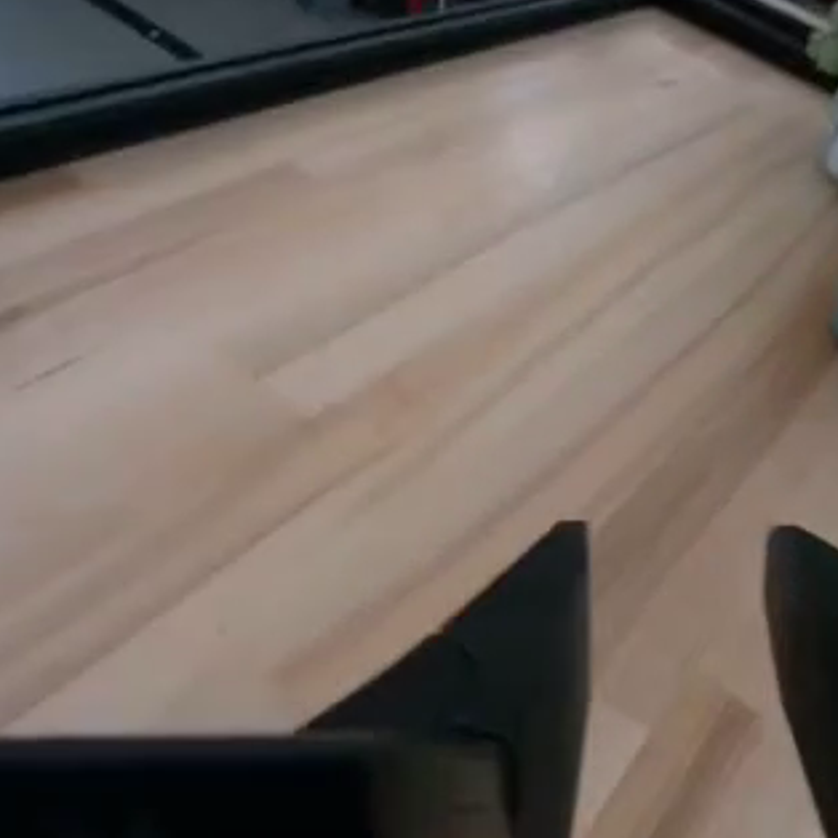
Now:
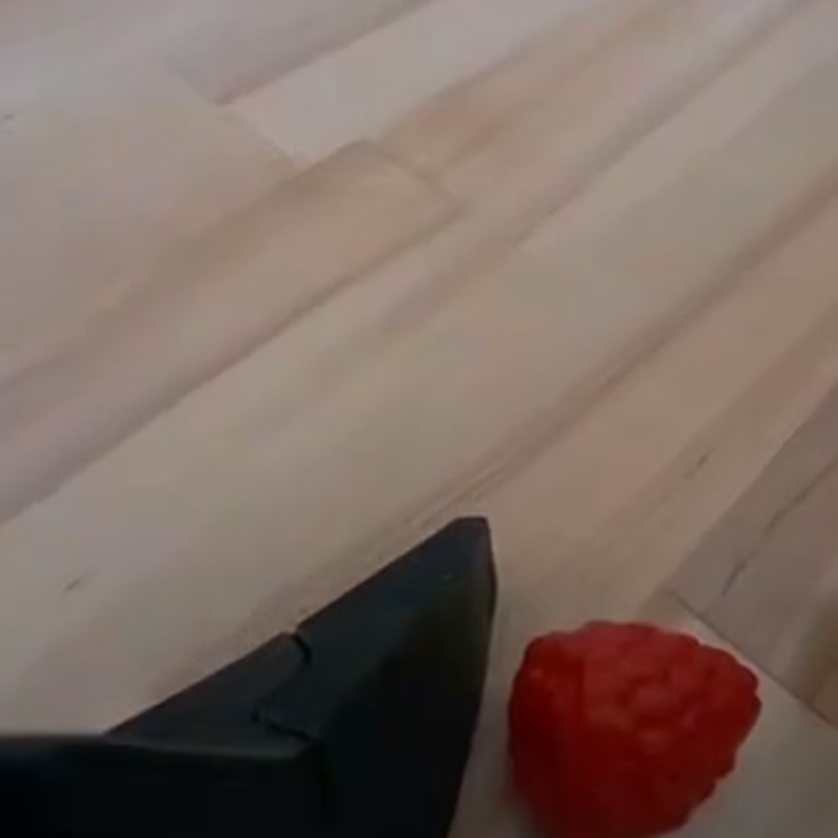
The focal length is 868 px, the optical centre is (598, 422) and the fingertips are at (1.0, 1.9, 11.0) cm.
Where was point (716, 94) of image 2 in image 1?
[529, 389]
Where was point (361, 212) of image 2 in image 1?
[343, 442]
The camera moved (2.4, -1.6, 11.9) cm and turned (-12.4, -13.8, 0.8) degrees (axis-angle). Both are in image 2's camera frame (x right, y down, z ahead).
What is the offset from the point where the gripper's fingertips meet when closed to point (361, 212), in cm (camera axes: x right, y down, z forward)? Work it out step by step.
Same point in image 1: (343, 442)
Lens distortion: small
Corrected for the turn = (343, 442) rotated by (12.4, 13.8, -0.8) degrees = (556, 256)
Disparity in x = 556 - 361 = 195 px
Pixels from centre = 556 - 598 = -42 px
Depth = (focal length * move right - pixels from centre * move ahead) / disparity = (868 * 2.4 - (-42) * 11.9) / 195 = (2083.2 - (-499.8)) / 195 = 2583 / 195 = 13.2 cm
Right of the camera = (x - centre x) * depth / focal length = (361 - 598) * 13.2 / 868 = -3.6 cm
Down from the camera = (y - centre y) * depth / focal length = (212 - 422) * 13.2 / 868 = -3.2 cm
From the fingertips = (right, down, depth) - fingertips = (-3.6, -3.2, 13.2) - (1.0, 1.9, 11.0) = (-4.6, -5.1, 2.2) cm
Between the fingers? no
